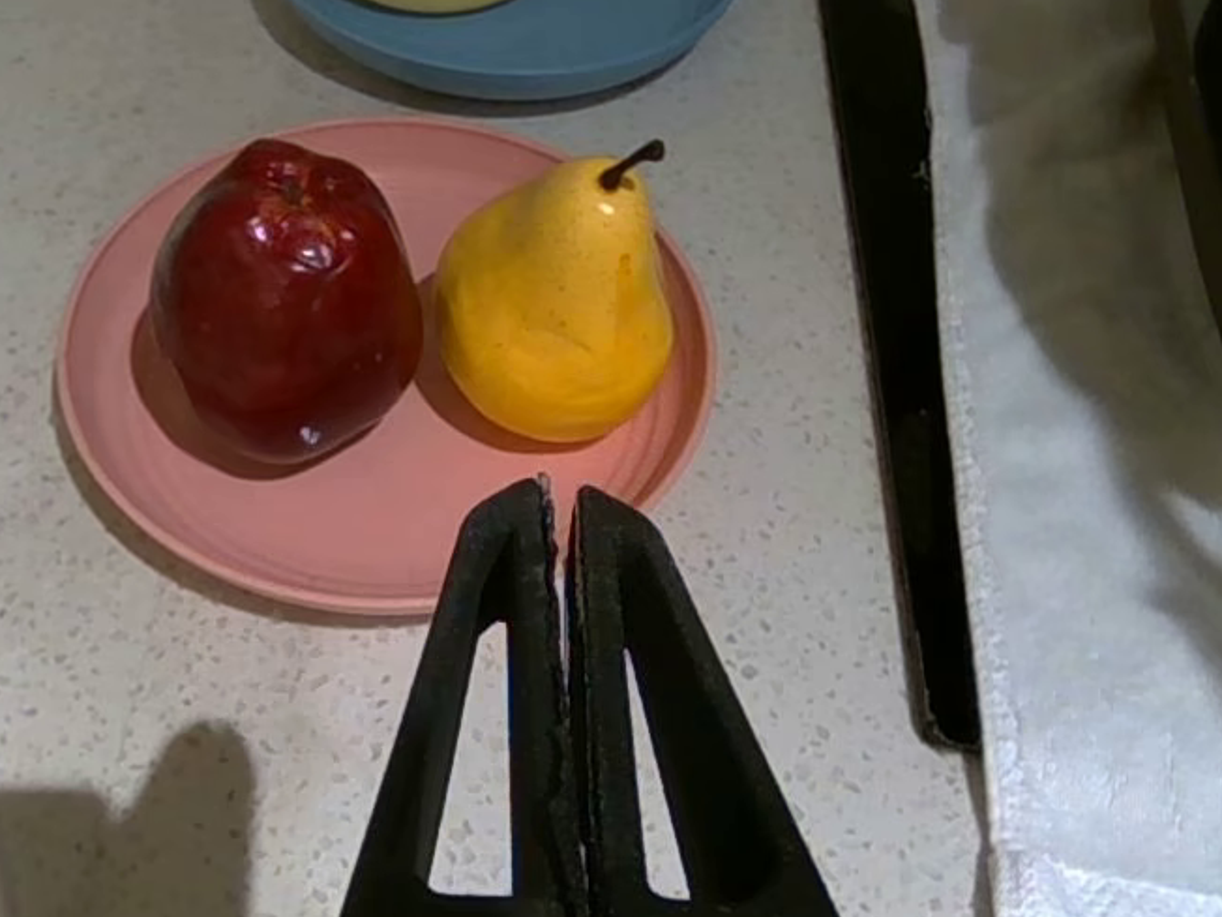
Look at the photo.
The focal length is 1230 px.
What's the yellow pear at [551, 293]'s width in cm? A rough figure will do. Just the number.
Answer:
6
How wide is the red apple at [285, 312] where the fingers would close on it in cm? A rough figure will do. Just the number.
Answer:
7
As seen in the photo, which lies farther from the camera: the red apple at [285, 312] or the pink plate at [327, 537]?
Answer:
pink plate
